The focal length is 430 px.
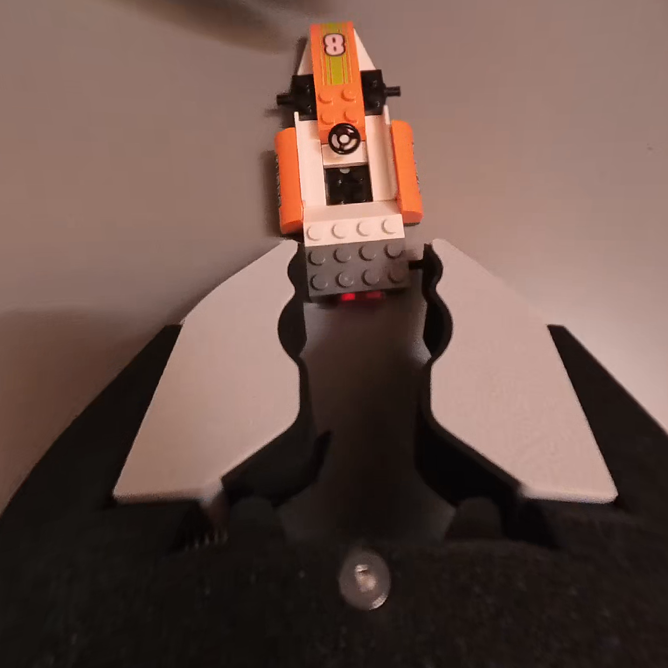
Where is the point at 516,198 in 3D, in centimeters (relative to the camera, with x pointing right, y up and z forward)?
(6.9, 5.1, 15.2)

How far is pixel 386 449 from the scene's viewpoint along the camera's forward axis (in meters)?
0.146

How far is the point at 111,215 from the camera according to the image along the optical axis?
152mm

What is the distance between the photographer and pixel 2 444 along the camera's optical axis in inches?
5.76

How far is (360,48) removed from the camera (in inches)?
5.86

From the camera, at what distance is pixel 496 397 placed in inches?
3.03

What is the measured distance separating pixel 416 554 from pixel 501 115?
15.9cm

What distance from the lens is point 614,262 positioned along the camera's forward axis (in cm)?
15.0

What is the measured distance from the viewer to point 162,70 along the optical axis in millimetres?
156

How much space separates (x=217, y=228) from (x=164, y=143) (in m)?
0.038

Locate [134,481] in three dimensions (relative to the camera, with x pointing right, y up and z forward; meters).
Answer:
(-0.029, -0.021, 0.069)

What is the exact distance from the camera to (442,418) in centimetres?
7.4

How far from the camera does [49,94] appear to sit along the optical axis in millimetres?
156

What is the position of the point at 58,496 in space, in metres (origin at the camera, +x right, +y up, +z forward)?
(-0.038, -0.022, 0.068)
